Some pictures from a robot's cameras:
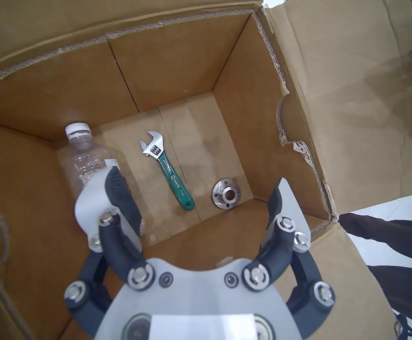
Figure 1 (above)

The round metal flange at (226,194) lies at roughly 27.7 centimetres from the camera.
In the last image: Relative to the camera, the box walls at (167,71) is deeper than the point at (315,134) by 3.8 centimetres.
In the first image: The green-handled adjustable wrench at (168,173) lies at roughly 26.5 centimetres from the camera.
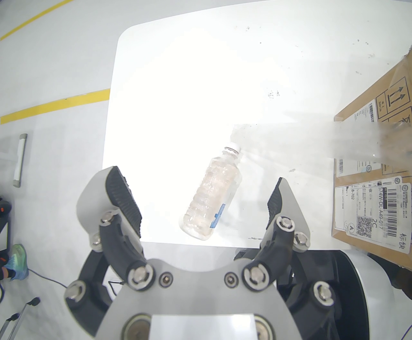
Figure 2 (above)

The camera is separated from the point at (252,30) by 35.5 centimetres.
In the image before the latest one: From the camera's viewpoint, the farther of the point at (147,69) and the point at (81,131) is the point at (81,131).
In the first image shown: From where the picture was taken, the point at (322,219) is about 16.3 centimetres away.
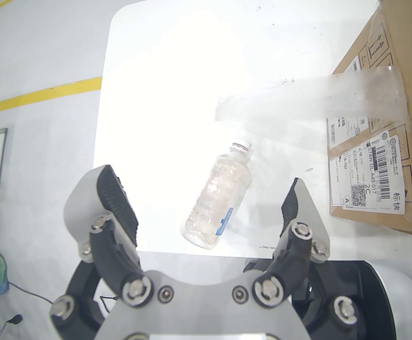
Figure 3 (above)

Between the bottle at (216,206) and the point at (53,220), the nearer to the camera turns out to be the bottle at (216,206).
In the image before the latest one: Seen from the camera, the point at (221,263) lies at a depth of 81.2 centimetres.
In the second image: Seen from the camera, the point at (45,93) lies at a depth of 128.7 centimetres.
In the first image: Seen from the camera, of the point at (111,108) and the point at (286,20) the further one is the point at (111,108).
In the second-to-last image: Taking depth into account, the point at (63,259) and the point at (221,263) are 112.4 centimetres apart.
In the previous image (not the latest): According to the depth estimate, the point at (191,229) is 26.4 centimetres from the camera.
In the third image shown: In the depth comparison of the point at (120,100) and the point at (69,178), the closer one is the point at (120,100).
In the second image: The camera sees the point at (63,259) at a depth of 102.7 centimetres.
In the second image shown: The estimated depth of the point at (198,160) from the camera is 33.6 centimetres.
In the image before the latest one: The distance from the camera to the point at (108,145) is 38.3 centimetres.
